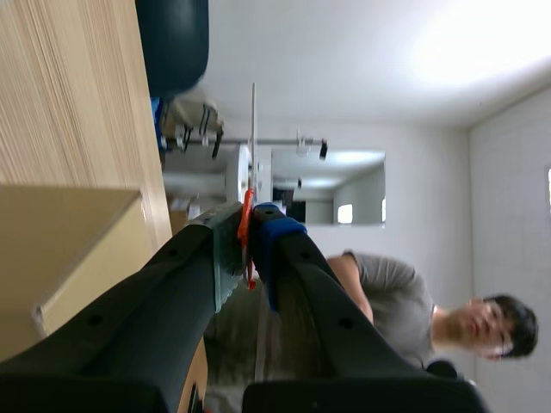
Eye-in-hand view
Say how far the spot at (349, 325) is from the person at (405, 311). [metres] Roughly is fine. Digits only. 1.0
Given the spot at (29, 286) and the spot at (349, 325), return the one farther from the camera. spot at (29, 286)
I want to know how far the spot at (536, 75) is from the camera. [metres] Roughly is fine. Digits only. 1.7
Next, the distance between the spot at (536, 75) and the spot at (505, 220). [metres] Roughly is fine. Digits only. 0.9
